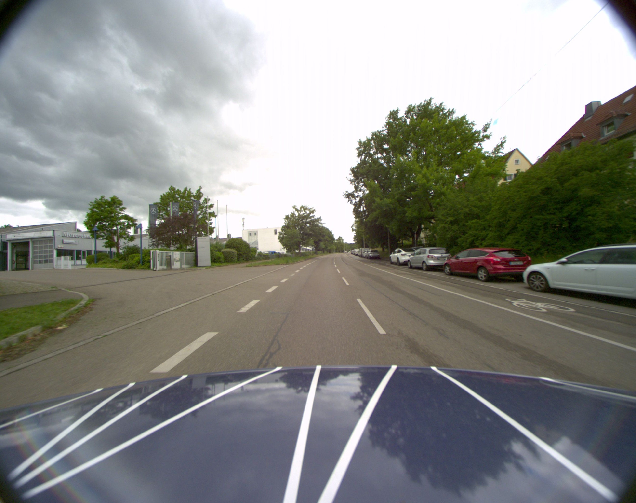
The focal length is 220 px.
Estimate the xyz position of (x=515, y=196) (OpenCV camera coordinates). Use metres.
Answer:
(10.19, -2.99, 11.58)

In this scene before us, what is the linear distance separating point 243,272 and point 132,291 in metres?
8.33

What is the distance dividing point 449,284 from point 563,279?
356 centimetres

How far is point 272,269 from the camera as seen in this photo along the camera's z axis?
68.8ft

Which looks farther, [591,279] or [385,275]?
[385,275]

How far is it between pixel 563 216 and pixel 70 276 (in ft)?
92.9

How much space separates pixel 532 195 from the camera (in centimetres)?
1019

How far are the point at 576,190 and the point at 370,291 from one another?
10276mm

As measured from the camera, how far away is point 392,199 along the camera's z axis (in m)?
25.4

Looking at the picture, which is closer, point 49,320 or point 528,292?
point 49,320

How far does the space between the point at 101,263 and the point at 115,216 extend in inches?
200

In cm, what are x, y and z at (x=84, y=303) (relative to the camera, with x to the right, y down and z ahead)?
(-765, 162, 727)

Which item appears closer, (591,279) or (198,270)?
(591,279)

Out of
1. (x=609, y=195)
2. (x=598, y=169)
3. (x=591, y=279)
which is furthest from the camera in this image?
(x=598, y=169)

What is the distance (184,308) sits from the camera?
6868 millimetres

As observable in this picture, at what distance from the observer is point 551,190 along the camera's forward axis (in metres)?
10.5

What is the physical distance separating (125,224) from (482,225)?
35345 millimetres

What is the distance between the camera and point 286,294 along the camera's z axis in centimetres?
896

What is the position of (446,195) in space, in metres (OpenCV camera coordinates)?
(11.31, -5.16, 19.87)

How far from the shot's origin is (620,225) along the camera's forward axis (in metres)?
8.86

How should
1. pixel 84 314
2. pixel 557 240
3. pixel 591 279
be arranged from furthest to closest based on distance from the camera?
1. pixel 557 240
2. pixel 84 314
3. pixel 591 279

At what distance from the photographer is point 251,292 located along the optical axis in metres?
9.51

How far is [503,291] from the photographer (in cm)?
786
